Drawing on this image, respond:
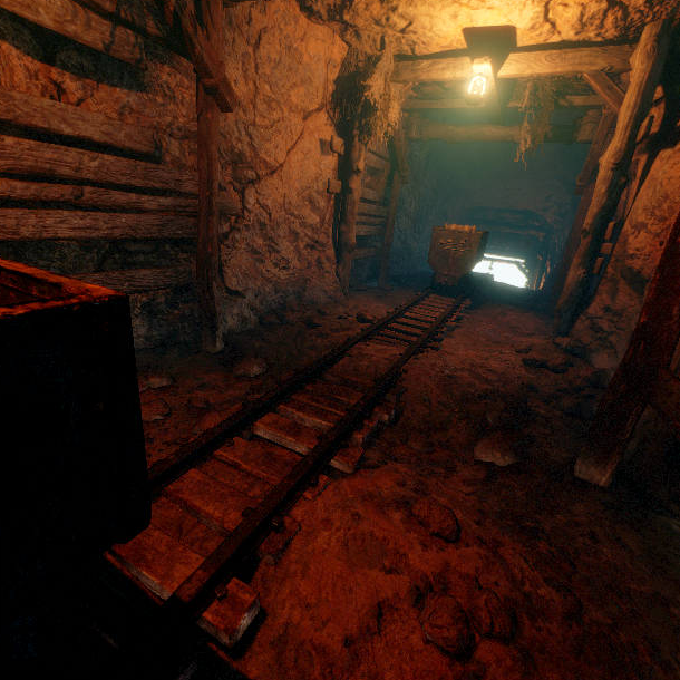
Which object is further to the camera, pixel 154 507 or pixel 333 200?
pixel 333 200

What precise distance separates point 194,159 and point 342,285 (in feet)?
12.7

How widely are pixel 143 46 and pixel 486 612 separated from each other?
190 inches

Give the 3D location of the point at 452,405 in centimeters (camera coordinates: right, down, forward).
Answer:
(114, 66, 364)

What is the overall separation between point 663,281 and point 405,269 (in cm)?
1035

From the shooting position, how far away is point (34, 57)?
284 centimetres

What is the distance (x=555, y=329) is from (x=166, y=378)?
18.9 feet

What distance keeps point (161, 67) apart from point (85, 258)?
2.10 meters

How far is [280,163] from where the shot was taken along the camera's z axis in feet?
18.2

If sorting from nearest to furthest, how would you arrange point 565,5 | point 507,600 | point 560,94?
point 507,600
point 565,5
point 560,94

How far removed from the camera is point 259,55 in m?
4.76

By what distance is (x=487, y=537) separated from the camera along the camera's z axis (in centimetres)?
214

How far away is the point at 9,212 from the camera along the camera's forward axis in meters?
2.66

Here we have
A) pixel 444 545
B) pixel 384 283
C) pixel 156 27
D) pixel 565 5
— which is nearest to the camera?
pixel 444 545

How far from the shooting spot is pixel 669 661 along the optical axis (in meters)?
1.67

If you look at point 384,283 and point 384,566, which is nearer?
point 384,566

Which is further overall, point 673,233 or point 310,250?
point 310,250

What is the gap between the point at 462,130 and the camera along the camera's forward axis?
819cm

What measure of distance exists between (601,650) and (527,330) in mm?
6249

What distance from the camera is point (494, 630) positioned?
161cm

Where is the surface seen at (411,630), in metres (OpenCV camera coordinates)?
(0.33, 1.34, 1.65)

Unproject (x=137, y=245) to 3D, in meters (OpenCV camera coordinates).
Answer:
(-2.28, -1.06, 4.02)

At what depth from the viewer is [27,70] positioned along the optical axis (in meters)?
2.80
